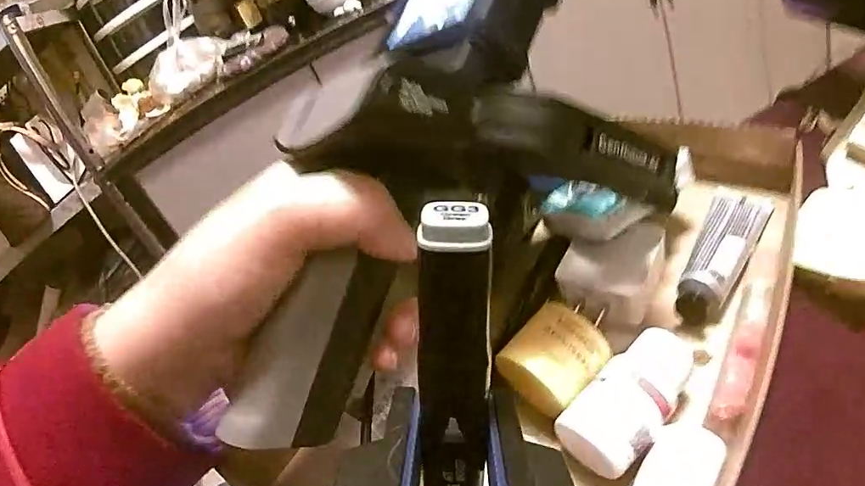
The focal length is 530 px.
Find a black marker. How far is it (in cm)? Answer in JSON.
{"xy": [452, 337], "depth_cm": 10.0}
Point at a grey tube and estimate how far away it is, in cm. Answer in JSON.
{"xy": [722, 243], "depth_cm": 23.9}
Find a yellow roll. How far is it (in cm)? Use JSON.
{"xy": [553, 354], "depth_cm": 20.0}
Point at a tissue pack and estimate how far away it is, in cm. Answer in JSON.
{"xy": [582, 201], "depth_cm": 25.7}
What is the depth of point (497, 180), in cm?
16.4
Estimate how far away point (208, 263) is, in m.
0.15
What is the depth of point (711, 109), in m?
1.24
